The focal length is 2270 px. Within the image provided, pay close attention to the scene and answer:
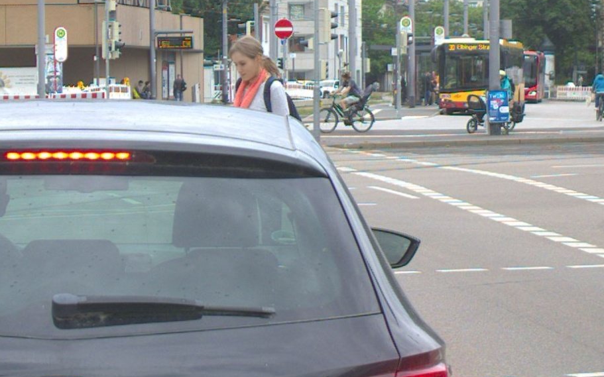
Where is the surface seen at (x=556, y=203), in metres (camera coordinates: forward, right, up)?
(28.56, 3.17, -0.19)

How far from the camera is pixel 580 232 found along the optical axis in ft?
78.9

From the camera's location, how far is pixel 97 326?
4243 millimetres

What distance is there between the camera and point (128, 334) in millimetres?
4265

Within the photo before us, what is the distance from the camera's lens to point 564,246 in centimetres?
2220

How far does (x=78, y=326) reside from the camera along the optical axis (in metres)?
4.28

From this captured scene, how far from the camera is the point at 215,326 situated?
4.39 meters

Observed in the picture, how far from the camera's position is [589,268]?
1977 centimetres

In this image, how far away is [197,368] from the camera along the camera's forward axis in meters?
4.30

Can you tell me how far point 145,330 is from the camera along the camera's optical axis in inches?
170

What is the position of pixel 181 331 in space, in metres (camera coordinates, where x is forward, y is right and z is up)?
(4.33, -0.23, -0.27)
